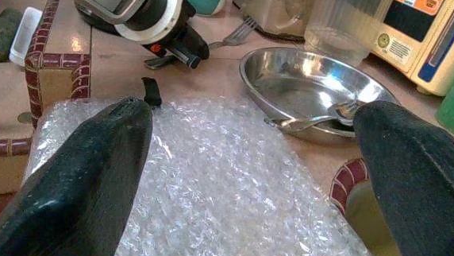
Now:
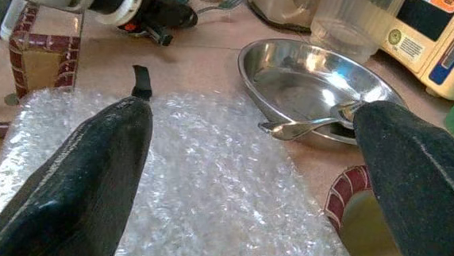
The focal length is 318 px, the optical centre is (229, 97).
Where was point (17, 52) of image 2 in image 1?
[32, 70]
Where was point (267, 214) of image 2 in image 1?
[277, 200]
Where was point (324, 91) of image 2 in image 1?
[321, 94]
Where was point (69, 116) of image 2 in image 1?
hidden
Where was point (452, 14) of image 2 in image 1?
[434, 16]
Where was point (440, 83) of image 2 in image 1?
[428, 81]
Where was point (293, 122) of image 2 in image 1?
[294, 119]
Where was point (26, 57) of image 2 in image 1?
[41, 75]
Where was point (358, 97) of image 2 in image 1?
[353, 97]
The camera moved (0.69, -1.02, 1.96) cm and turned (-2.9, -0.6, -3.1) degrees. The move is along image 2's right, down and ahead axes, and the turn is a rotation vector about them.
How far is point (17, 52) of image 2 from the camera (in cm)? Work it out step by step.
Match in image 1: (32, 70)
Lens distortion: small
With the camera's turn undone = (32, 70) rotated by (2.9, 0.6, 3.1) degrees = (38, 43)
Disparity in x = 38 - 17 = 21 px
Pixels from centre = 38 - 229 = -191 px
Depth = (focal length · move right - pixels from centre · move ahead) / disparity = (318 · 0.69 - (-191) · 1.96) / 21 = (219.42 - (-374.36)) / 21 = 593.78 / 21 = 28.3 cm
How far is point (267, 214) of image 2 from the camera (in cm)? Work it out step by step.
Match in image 1: (277, 200)
Lens distortion: small
With the camera's turn undone = (277, 200) rotated by (2.9, 0.6, 3.1) degrees = (275, 185)
Disparity in y = 185 - 214 = -29 px
Pixels from centre = 185 - 97 = 88 px
Depth = (focal length · move down - pixels from centre · move ahead) / disparity = (318 · (-1.02) - 88 · 1.96) / (-29) = (-324.36 - 172.48) / (-29) = -496.84 / (-29) = 17.1 cm
